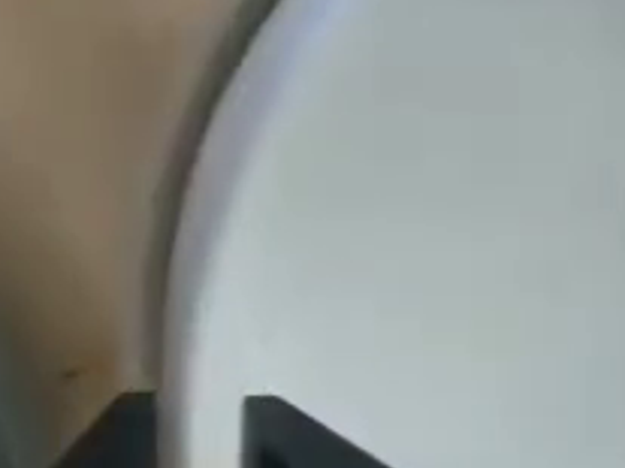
The depth of the spot at column 37, row 306 is 22.5 centimeters.
Between the spot at column 149, row 25 and the spot at column 128, row 28, the distance is 0.5 centimeters.
The direct distance between the spot at column 40, row 282 and the spot at column 37, row 306 works out to 0.6 centimeters.
The scene depth at the spot at column 22, row 381 is 23.0 centimeters.
From the viewpoint of this photo, the spot at column 19, row 34 is 21.0 centimeters away.
The distance from the camera to the spot at column 149, row 25 is 21.0 centimeters.
The distance from the camera to the spot at column 128, row 28 comes out to 21.0 centimeters.
